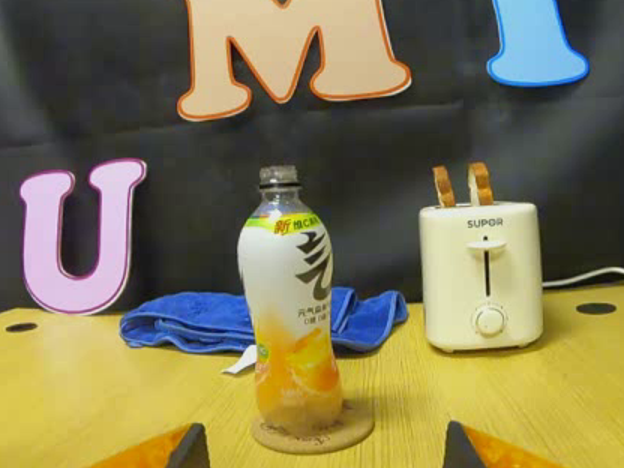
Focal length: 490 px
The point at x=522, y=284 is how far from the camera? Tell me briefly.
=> The estimated depth of the point at x=522, y=284 from the camera is 510mm.
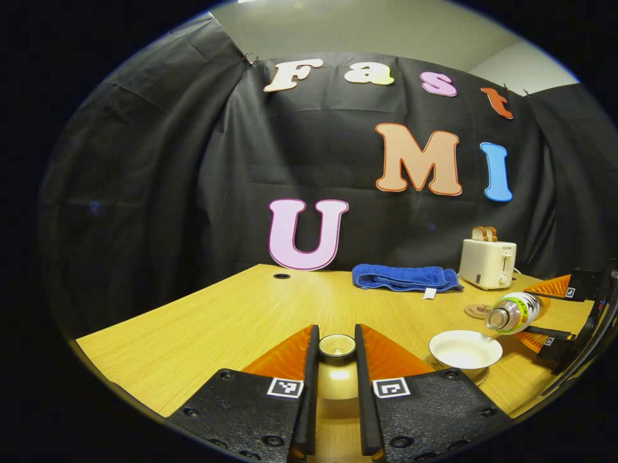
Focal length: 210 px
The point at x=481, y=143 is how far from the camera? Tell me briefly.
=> The estimated depth of the point at x=481, y=143 from the camera is 667mm.
